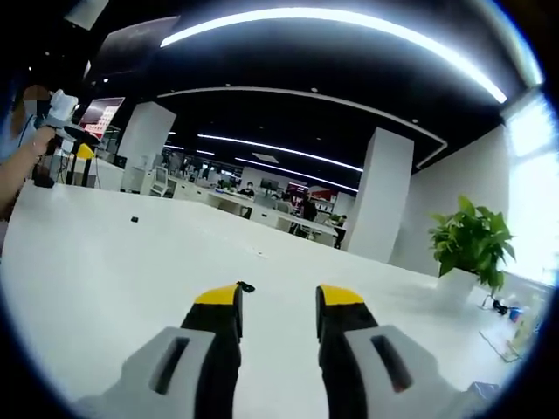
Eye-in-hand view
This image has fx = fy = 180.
Depth comparison of the spot at 308,211 and the spot at 310,258: the farther is the spot at 308,211.
The distance between the camera and the spot at 398,291 comes out to 45cm.
Between the spot at 396,308 and the spot at 424,276, the distance is 76cm.
The spot at 424,276 appears at a camera distance of 78cm.
The depth of the spot at 396,308 is 33cm.
Of the two, the spot at 147,268 and the spot at 342,299, the farther is the spot at 147,268.
Going straight from the spot at 308,211 to the spot at 147,268 covers 326cm.
